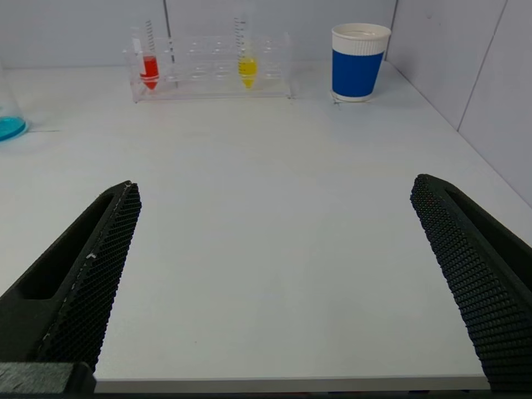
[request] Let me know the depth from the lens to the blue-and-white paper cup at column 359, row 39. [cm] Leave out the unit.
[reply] 44.7
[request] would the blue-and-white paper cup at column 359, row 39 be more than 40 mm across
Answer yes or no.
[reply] yes
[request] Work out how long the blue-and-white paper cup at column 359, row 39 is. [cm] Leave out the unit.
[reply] 10.8
